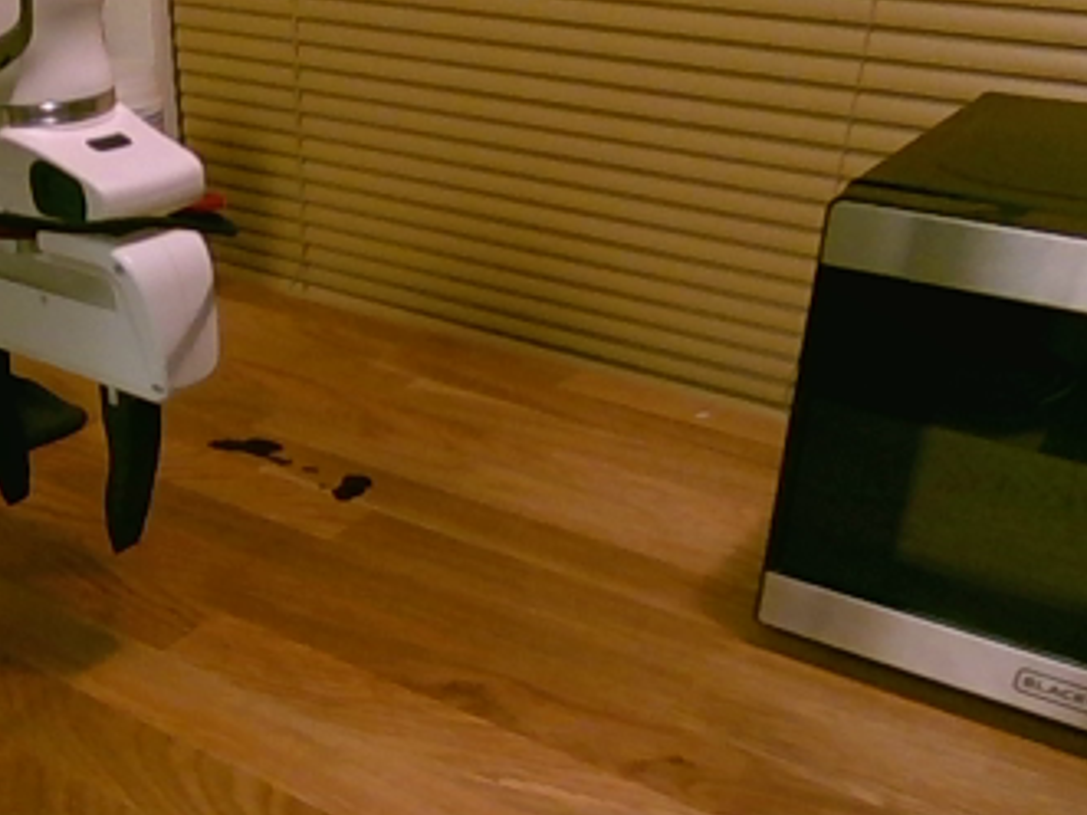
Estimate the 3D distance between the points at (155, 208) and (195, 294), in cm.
4.0
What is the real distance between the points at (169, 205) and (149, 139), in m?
0.037
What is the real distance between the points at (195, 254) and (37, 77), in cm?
9.6
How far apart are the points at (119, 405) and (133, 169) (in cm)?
11.4
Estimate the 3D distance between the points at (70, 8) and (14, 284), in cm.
12.9
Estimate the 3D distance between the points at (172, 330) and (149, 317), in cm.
1.3
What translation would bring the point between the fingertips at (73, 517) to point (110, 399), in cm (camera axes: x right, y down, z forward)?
3.4, -5.3, -7.7
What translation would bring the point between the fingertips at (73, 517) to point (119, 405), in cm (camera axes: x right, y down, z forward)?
3.9, -4.9, -7.9
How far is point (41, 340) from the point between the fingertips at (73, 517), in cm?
11.0
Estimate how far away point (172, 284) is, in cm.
56.2
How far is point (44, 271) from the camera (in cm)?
59.9
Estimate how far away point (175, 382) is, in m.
0.580
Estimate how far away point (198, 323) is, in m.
0.579
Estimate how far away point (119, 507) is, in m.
0.644
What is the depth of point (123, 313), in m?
0.573
